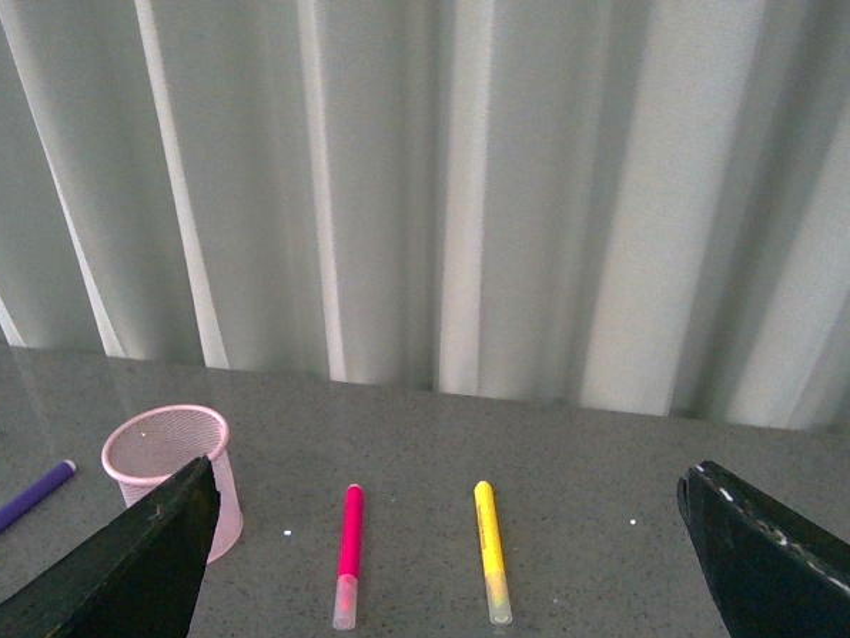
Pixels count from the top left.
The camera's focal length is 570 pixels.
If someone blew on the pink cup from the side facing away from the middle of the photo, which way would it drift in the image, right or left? Right
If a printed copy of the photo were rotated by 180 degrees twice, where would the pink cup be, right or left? Left
